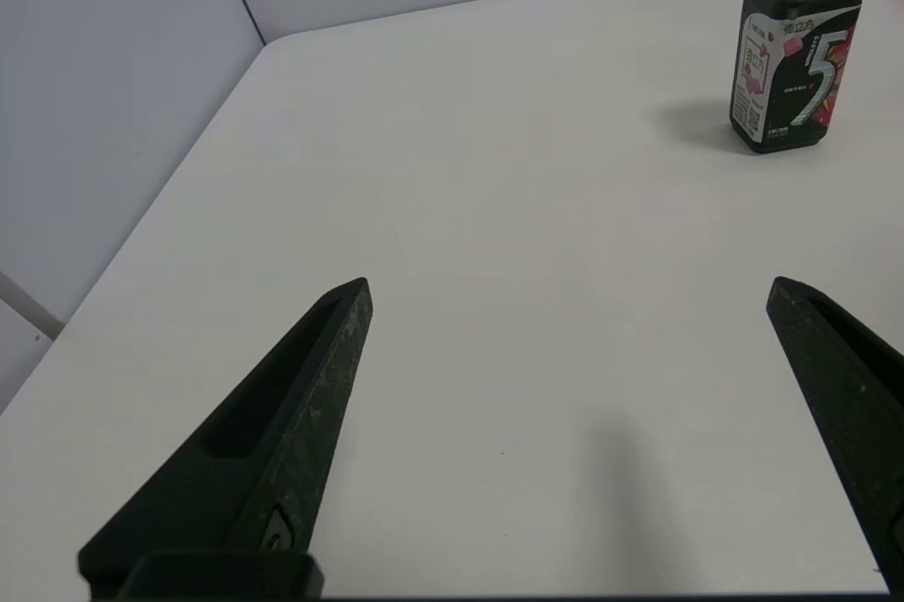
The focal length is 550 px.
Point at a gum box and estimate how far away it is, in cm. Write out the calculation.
Position in the image: (788, 75)
Edge pixels: (735, 67), (840, 80)
Size in pixels = √((840 - 735)² + (80 - 67)²) = 106 px
Actual size ≈ 5.1 cm
Distance from the camera = focal length · actual size / size in pixels = 550 · 5.1 / 106 = 26.5 cm
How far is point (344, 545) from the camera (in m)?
0.18
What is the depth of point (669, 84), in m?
0.36
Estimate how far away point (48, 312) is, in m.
0.27
